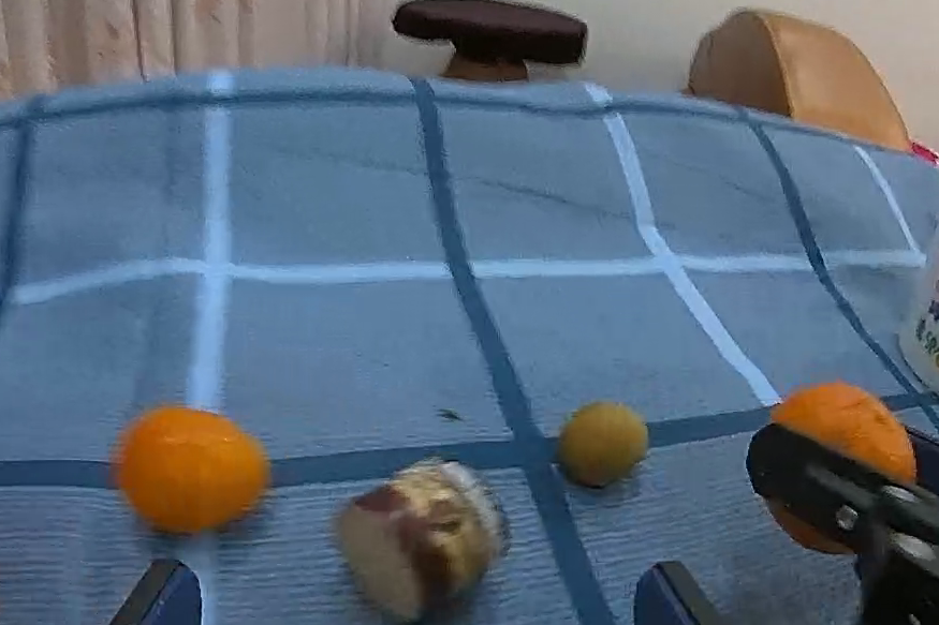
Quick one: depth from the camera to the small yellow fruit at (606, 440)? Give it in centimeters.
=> 19.3 cm
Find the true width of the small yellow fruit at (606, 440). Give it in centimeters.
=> 2.9 cm
